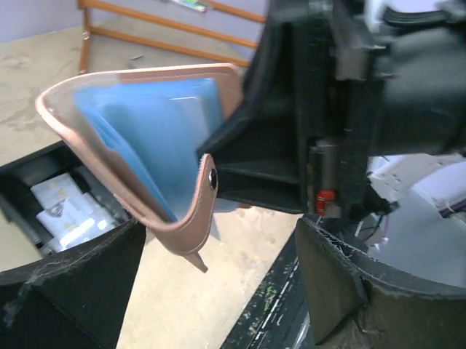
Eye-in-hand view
Q: In an image editor, if I drag the wallet at (135, 125) horizontally until it overlaps the gripper, which direction, left or right, do I drag?
A: right
Q: If something struck the wallet at (135, 125) on its left as seen in the photo, would the wallet at (135, 125) move toward the edge or the middle of the frame?
A: the middle
Q: Hit the black divided tray at (54, 160) sideways toward the nearest side edge of the frame. Which way is that, left or right?
A: left
Q: To get the black divided tray at (54, 160) more centred, should the arm rotate the camera a bit right?
A: no
